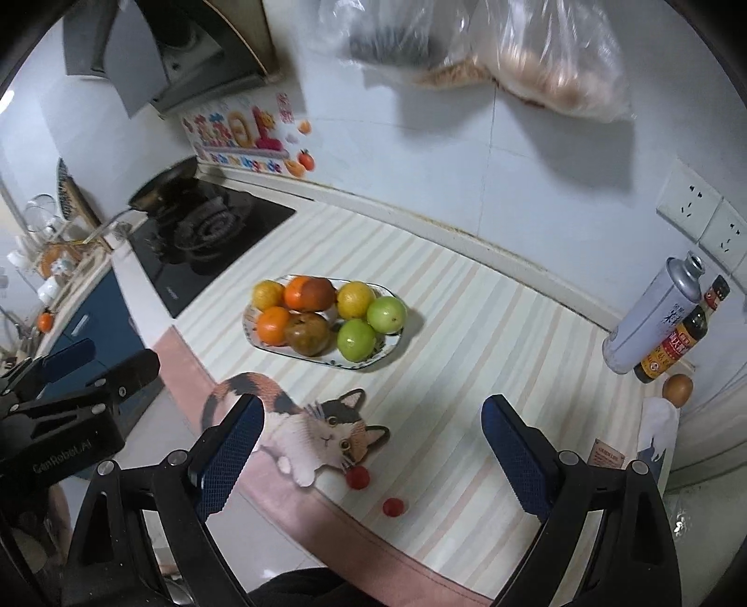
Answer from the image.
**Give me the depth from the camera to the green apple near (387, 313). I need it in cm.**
40.0 centimeters

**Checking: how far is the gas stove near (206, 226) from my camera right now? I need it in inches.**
26.9 inches

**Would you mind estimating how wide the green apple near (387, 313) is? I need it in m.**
0.055 meters

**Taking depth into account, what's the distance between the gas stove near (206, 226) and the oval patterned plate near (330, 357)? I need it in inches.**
22.4 inches

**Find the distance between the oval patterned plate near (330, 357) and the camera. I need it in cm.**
43.2 centimeters

